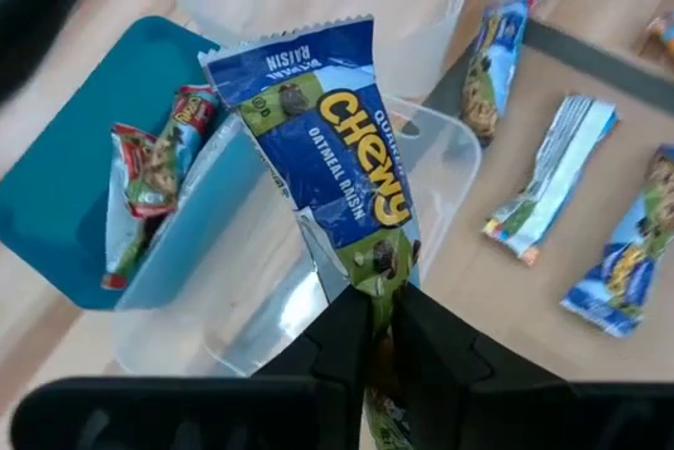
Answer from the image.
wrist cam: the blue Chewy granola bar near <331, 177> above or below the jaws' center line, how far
3 cm up
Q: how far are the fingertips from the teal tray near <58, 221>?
about 30 cm
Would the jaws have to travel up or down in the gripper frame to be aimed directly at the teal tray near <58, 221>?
down
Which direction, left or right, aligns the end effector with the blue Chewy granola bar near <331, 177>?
left
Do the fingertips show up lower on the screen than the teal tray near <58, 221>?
yes
